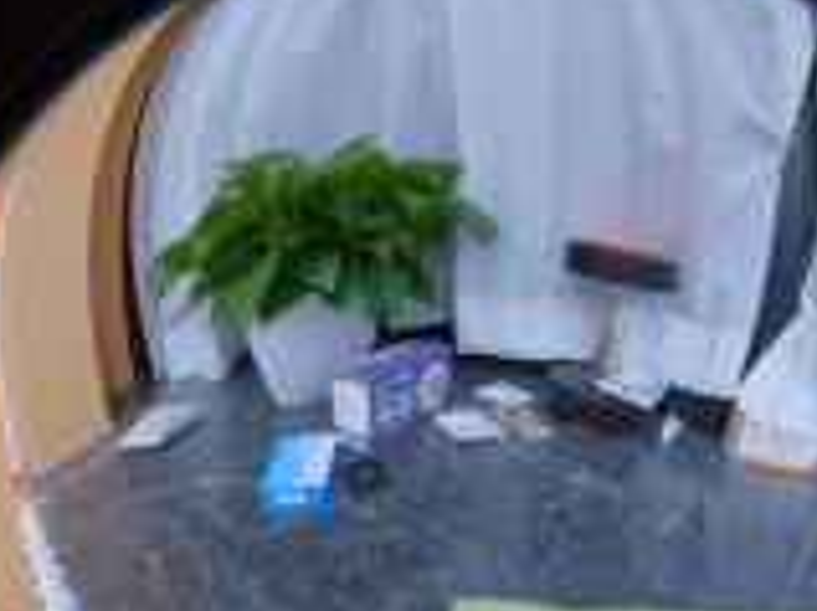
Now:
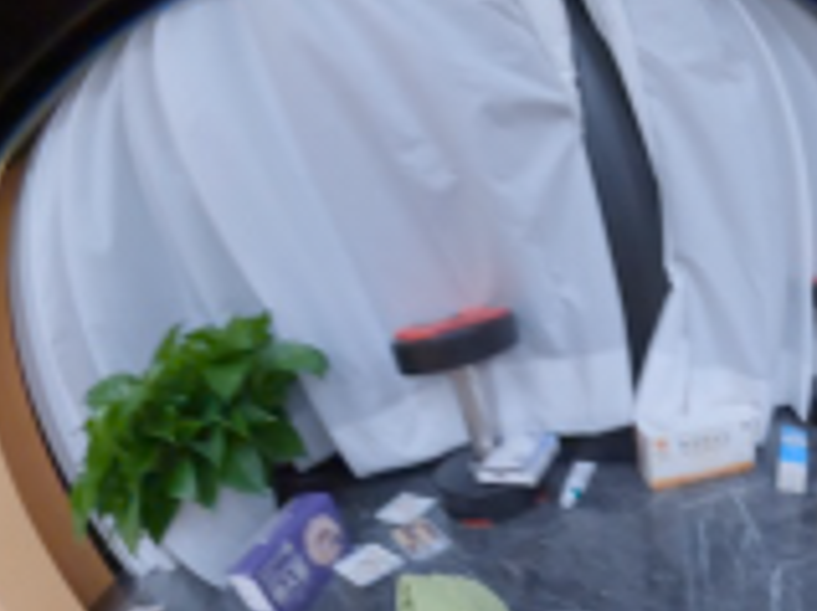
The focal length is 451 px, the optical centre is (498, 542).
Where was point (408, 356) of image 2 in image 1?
[584, 255]
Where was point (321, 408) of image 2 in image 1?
[460, 274]
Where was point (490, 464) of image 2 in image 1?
[616, 380]
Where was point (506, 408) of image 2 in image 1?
[629, 344]
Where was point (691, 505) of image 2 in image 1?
[763, 483]
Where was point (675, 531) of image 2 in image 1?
[754, 496]
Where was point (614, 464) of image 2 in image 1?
[699, 429]
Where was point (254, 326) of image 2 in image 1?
[445, 171]
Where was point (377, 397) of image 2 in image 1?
[518, 286]
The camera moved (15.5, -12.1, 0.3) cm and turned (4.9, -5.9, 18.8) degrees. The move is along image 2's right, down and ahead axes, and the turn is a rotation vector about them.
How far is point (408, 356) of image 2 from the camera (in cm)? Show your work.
Same point in image 1: (584, 255)
Lens distortion: too large to triangulate
Estimated depth ≈ 49.6 cm
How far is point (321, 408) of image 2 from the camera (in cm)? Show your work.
Same point in image 1: (460, 274)
Lens distortion: too large to triangulate
Estimated depth ≈ 63.1 cm
